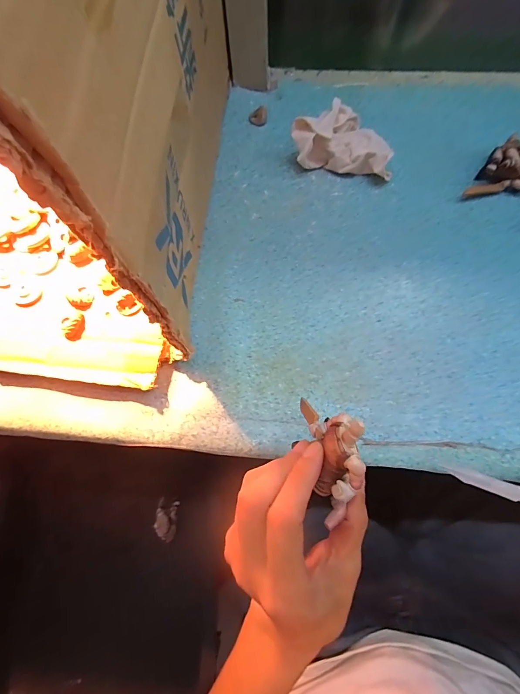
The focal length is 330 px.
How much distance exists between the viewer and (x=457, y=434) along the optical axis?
0.248 meters

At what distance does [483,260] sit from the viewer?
298 mm

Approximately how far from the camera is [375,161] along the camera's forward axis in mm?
310

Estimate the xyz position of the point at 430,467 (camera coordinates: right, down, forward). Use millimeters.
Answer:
(128, 90, 244)

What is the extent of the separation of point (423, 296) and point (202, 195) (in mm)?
216

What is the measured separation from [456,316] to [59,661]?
71.6 cm

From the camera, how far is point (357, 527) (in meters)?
0.180

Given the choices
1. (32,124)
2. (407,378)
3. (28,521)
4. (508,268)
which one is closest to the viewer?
(32,124)

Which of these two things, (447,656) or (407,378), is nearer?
(407,378)

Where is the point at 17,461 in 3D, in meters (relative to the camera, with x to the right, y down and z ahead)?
(-0.377, 0.178, 0.506)

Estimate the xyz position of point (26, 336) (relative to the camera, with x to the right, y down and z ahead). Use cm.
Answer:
(-19.7, -0.9, 27.5)

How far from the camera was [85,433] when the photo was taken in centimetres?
25.8

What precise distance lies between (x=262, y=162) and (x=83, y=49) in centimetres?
25.5

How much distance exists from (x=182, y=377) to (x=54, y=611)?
1.694 feet

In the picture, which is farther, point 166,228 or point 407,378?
point 407,378

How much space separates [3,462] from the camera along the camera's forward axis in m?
0.487

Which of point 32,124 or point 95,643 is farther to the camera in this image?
point 95,643

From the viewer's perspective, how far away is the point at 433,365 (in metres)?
0.267

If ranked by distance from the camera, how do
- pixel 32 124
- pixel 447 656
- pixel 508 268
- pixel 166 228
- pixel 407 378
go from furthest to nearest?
pixel 447 656
pixel 508 268
pixel 407 378
pixel 166 228
pixel 32 124

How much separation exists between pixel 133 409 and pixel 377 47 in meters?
1.414

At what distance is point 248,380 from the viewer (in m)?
0.266

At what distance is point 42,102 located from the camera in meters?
0.089

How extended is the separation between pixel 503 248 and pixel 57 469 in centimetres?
69.9
